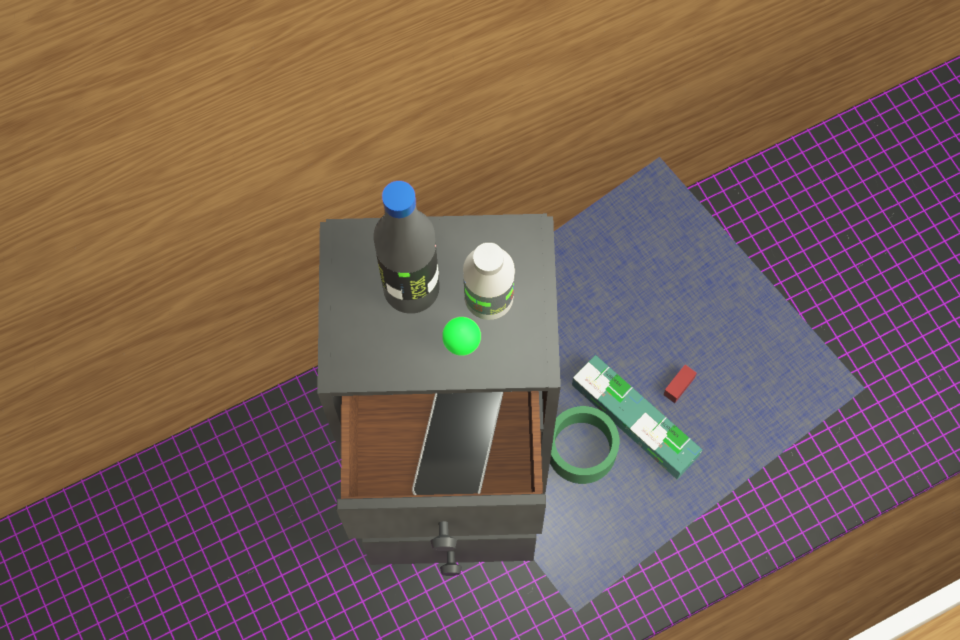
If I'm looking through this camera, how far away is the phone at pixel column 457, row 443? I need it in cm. 169
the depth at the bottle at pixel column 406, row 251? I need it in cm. 144
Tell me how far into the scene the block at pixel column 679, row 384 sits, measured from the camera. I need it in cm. 204
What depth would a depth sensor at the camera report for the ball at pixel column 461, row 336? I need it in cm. 154
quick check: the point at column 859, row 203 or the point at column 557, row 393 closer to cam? point at column 557, row 393
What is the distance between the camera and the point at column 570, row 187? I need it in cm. 288
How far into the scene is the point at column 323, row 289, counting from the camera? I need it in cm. 160
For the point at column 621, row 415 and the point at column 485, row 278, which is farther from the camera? point at column 621, row 415
